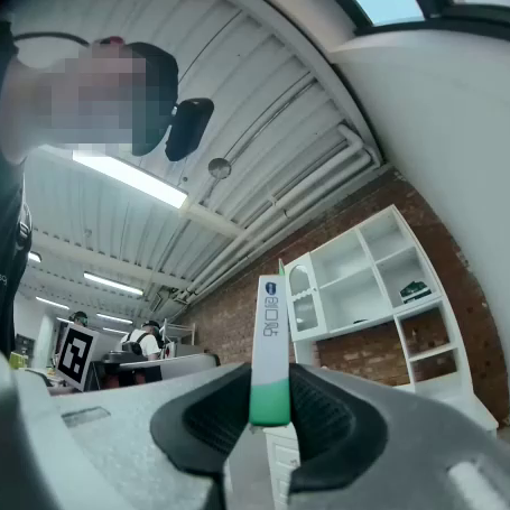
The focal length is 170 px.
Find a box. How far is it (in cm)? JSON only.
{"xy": [269, 351], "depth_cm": 10.7}
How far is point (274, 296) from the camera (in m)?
0.127
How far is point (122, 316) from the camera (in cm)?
466.6
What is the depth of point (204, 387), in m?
0.068
